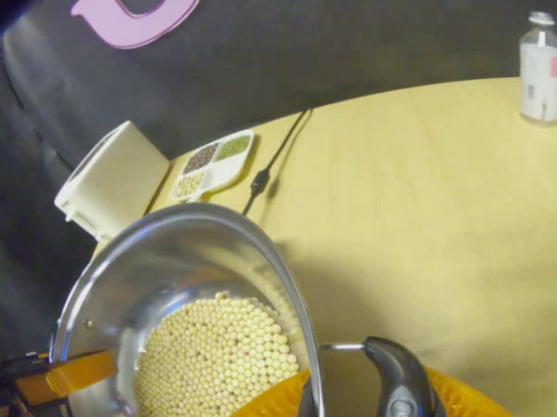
Which of these is closer to the viewer: the point at [260, 63] or the point at [439, 331]?
The point at [439, 331].
Not the pixel distance, the real one: how far is the point at [439, 331] from the point at [457, 244]? No need to be exact.
4 inches.
camera to the point at [478, 169] distance pls
No need to be exact.
11 inches.
Between the point at [352, 379] and the point at [457, 244], which is at greater depth?
The point at [457, 244].
distance from camera to the point at [449, 256]? No need to be exact.
9 inches.
